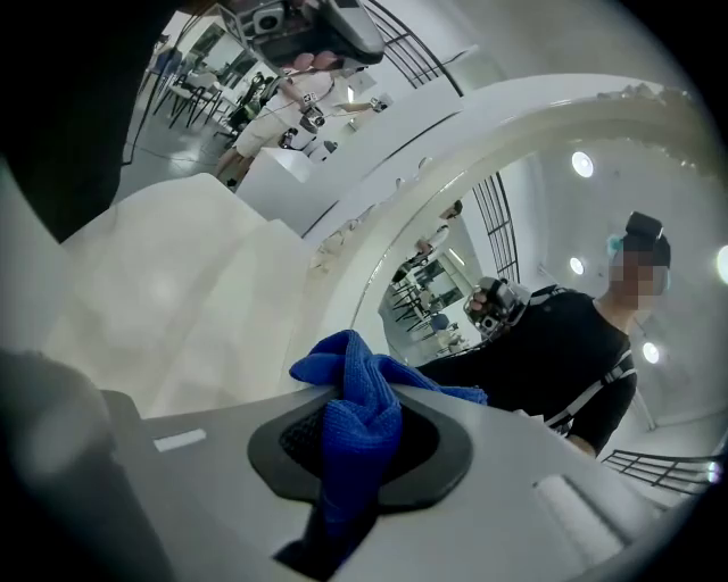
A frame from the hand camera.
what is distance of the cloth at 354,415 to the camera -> approximately 7.0 centimetres
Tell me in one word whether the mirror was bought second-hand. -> Unknown
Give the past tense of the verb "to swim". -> The past tense of "to swim" is "swam".
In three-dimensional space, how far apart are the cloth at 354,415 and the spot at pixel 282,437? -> approximately 3.3 centimetres
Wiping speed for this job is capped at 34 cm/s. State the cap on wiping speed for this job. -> 34 cm/s
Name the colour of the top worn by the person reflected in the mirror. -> The person's top is black.
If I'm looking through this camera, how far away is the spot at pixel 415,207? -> approximately 22.3 centimetres
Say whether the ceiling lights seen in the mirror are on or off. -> The ceiling lights seen in the mirror are on.
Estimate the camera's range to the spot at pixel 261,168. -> approximately 89.6 centimetres
